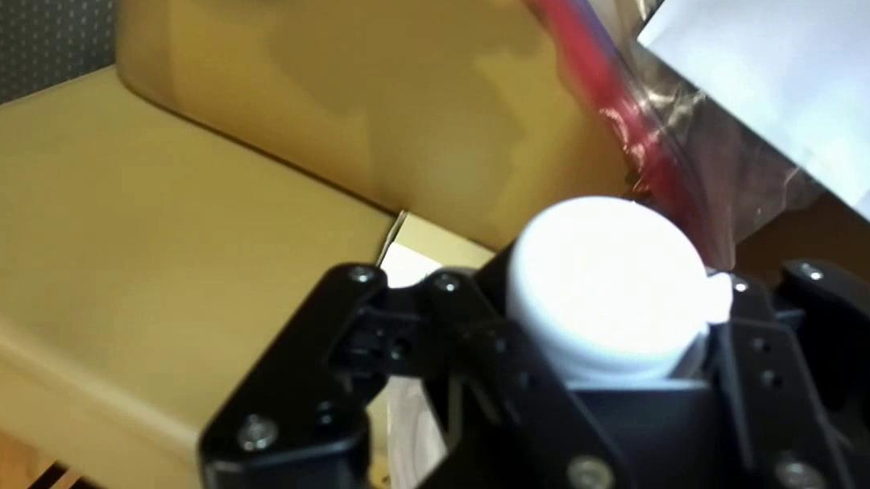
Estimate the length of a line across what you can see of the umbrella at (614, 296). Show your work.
Actual span ~ 3.8 cm
Edges: (536, 217), (679, 362)
Span in pixels = sqrt((679 - 536)**2 + (362 - 217)**2) = 204 px
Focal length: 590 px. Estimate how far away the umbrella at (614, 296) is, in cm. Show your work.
Depth = focal length * actual span / span in pixels = 590 * 3.8 / 204 = 11.0 cm
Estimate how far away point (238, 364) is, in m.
0.370
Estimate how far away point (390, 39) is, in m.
0.419
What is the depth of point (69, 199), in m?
0.414
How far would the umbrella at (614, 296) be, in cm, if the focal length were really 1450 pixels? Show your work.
Depth = focal length * actual span / span in pixels = 1450 * 3.8 / 204 = 27.0 cm
